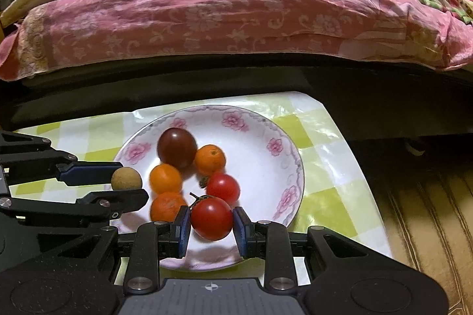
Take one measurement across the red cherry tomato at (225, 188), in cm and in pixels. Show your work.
True size ≈ 2.9 cm
Edge pixels: (208, 180), (239, 195)
Size in pixels = sqrt((239 - 208)^2 + (195 - 180)^2) = 34 px
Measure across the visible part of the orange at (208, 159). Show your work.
True size ≈ 2.9 cm
Edge pixels: (195, 165), (223, 153)
Size in pixels = sqrt((223 - 195)^2 + (165 - 153)^2) = 30 px
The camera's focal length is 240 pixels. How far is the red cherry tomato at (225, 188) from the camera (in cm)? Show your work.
Depth = focal length * true size / size in pixels = 240 * 2.9 / 34 = 20.5 cm
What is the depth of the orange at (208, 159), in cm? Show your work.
Depth = focal length * true size / size in pixels = 240 * 2.9 / 30 = 23.2 cm
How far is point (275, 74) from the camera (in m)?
0.30
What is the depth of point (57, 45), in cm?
27.6
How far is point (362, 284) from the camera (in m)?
0.05
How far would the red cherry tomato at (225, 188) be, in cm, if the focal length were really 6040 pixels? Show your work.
Depth = focal length * true size / size in pixels = 6040 * 2.9 / 34 = 515.2 cm
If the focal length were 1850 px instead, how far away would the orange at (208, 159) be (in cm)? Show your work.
Depth = focal length * true size / size in pixels = 1850 * 2.9 / 30 = 178.8 cm
